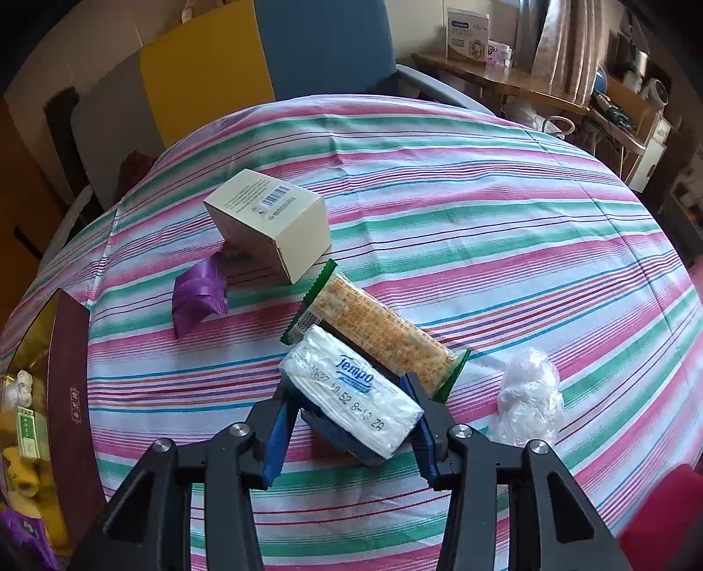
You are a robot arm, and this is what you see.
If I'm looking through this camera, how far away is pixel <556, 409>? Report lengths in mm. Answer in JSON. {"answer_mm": 103}
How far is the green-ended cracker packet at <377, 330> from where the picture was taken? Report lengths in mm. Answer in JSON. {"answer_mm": 146}
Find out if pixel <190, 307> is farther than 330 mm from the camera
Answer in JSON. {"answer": false}
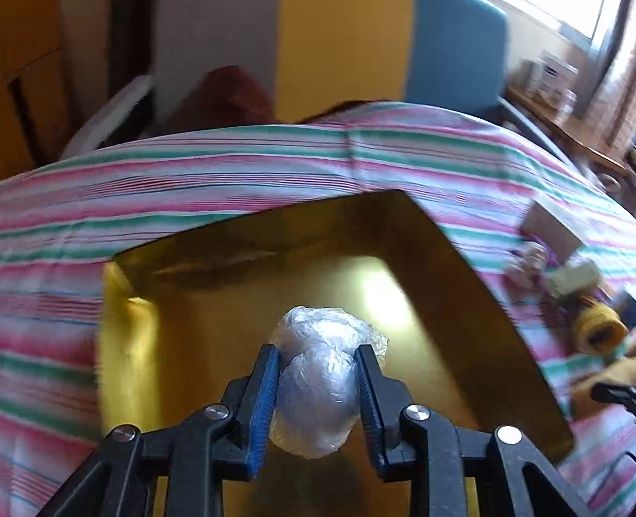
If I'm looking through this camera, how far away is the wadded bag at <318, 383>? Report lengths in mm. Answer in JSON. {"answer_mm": 95}
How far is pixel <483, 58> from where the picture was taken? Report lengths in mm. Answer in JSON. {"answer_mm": 743}
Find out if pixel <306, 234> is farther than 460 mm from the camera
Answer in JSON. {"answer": false}
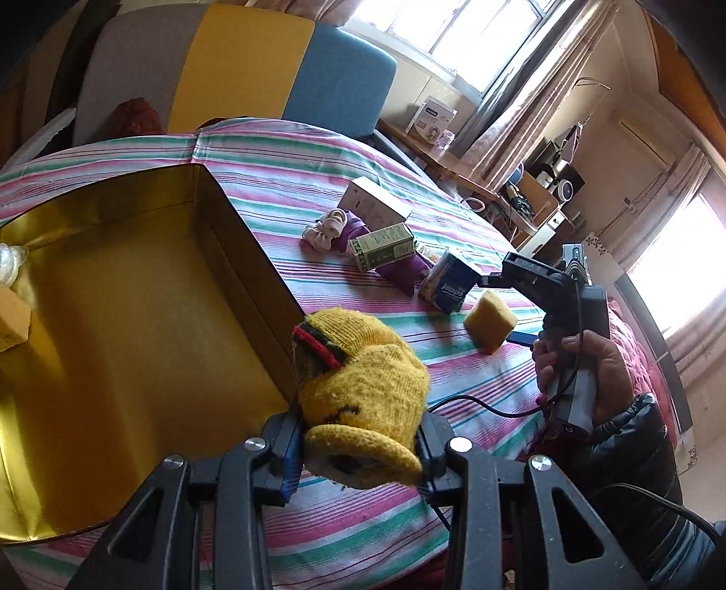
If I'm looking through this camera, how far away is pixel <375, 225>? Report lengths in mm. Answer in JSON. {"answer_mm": 393}
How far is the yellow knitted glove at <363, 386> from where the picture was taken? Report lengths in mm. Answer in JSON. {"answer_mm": 87}
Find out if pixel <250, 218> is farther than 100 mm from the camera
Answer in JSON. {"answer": true}
